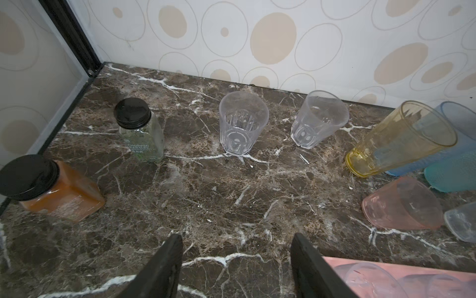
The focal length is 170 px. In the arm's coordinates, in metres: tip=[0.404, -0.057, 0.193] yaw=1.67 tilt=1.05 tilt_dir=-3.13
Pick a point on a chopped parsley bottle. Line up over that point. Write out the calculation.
Chopped parsley bottle: at (141, 132)
Where the gripper would land: (215, 258)
Error right in the picture ~ -0.116 m
Error up in the picture ~ 0.137 m
Picture right, in the arm's axes = (cos(yaw), sin(yaw)) = (cos(1.67), sin(1.67)) = (-0.099, 0.995)
Picture up, in the arm's axes = (-sin(yaw), cos(yaw)) = (-0.995, -0.099)
Move = error right * picture right + error up * picture up = -0.116 * (-0.099, 0.995) + 0.137 * (-0.995, -0.099) = (-0.125, -0.129) m
New position = tip + move = (0.404, -0.057) + (-0.125, -0.129) = (0.279, -0.186) m
Distance to move = sqrt((-0.125)**2 + (-0.129)**2) = 0.180 m
Lined up to begin with (within 0.02 m)? 0.180 >= 0.02, so no
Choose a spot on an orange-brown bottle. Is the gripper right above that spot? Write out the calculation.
Orange-brown bottle: at (52, 190)
Where the gripper would land: (215, 258)
Error right in the picture ~ -0.183 m
Error up in the picture ~ 0.055 m
Picture right, in the arm's axes = (cos(yaw), sin(yaw)) = (cos(1.67), sin(1.67)) = (-0.099, 0.995)
Picture up, in the arm's axes = (-sin(yaw), cos(yaw)) = (-0.995, -0.099)
Move = error right * picture right + error up * picture up = -0.183 * (-0.099, 0.995) + 0.055 * (-0.995, -0.099) = (-0.037, -0.188) m
New position = tip + move = (0.404, -0.057) + (-0.037, -0.188) = (0.367, -0.245) m
Distance to move = sqrt((-0.037)**2 + (-0.188)**2) = 0.192 m
Lined up (within 0.02 m)? 0.192 >= 0.02, so no
